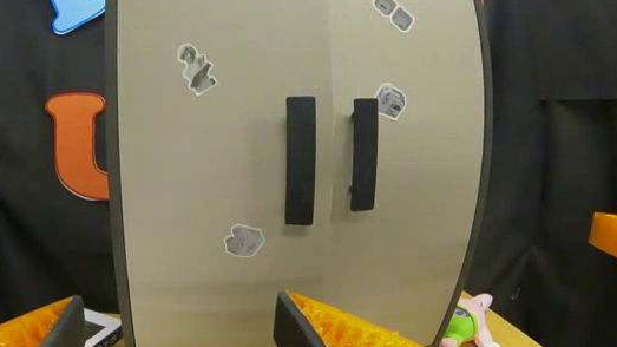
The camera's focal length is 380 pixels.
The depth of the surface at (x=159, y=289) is 358 mm.
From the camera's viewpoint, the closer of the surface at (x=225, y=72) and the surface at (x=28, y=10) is the surface at (x=225, y=72).
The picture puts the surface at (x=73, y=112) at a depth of 694 mm.
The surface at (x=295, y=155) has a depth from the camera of 331 mm.
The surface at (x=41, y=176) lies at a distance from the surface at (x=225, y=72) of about 665 mm.
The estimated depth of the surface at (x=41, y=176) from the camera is 705 mm.
